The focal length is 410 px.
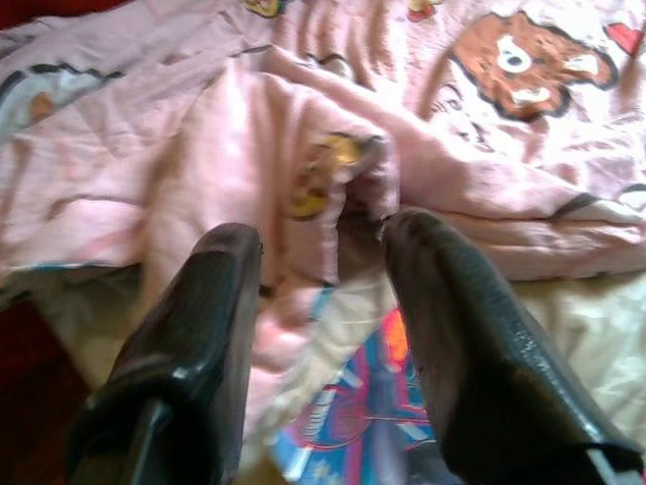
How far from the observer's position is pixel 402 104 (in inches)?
18.33

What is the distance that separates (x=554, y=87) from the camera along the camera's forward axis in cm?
47.5

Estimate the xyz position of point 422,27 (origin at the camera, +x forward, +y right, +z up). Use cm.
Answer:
(58.0, 14.1, 30.7)

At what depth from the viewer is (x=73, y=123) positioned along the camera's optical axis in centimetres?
45.7

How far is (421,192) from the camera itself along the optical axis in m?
0.338

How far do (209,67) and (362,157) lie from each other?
0.348m

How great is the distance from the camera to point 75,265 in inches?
12.26

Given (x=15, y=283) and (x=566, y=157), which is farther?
(x=566, y=157)

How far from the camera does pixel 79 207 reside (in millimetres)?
325

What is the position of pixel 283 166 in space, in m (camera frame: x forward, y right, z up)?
(0.331, -0.032, 0.061)

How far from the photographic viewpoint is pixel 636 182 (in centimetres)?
36.2

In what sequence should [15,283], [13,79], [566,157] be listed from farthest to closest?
[13,79]
[566,157]
[15,283]

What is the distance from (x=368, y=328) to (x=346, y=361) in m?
0.033

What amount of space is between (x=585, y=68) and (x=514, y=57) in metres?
0.082

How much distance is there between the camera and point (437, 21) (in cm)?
58.6

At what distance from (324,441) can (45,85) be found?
496 mm

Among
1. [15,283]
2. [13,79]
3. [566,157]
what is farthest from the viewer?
[13,79]

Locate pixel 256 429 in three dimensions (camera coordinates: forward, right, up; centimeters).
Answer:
(28.0, -4.6, -12.8)

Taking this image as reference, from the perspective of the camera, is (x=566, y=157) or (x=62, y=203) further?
(x=566, y=157)

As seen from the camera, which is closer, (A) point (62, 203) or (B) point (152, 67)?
(A) point (62, 203)

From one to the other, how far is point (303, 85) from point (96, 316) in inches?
11.01

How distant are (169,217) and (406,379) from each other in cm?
21.3

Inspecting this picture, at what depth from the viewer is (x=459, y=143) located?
342 millimetres
